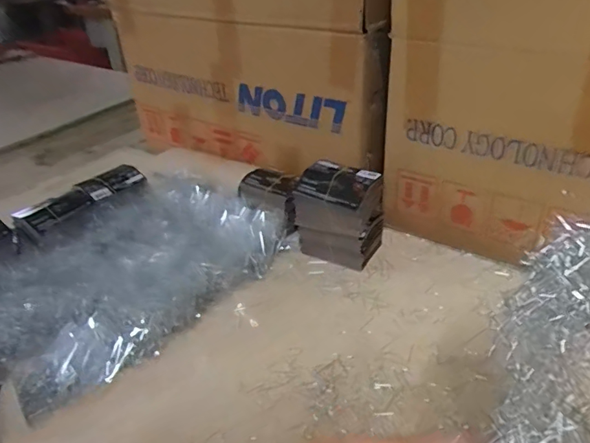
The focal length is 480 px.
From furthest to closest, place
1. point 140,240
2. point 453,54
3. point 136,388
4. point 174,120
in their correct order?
1. point 174,120
2. point 140,240
3. point 453,54
4. point 136,388

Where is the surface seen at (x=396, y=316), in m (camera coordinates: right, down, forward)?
(0.129, 0.120, 0.605)

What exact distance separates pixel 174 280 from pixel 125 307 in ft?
0.231

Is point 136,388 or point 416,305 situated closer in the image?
point 136,388

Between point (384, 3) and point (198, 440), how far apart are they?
573 millimetres

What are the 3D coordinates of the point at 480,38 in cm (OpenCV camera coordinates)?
(21.4, -21.1, 55.1)

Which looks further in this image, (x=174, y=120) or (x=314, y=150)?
(x=174, y=120)

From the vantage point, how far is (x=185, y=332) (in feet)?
1.961

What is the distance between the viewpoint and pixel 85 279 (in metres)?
0.620

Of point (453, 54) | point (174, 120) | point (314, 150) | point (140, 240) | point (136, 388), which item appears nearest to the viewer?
point (136, 388)

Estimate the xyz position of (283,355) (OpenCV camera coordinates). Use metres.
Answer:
(-0.013, 0.156, 0.554)

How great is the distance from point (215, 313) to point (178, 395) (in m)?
0.130

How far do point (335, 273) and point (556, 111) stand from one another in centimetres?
34.6

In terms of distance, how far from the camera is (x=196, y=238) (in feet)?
2.275

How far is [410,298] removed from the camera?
0.630 metres

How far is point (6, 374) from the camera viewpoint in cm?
52.9

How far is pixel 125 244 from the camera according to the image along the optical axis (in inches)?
27.13

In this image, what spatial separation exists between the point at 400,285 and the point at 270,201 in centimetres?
23.1

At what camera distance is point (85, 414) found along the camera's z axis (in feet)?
1.635

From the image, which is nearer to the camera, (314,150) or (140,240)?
(140,240)

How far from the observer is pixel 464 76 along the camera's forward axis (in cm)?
59.5

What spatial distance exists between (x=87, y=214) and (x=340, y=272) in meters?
0.395

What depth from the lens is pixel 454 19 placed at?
546 millimetres
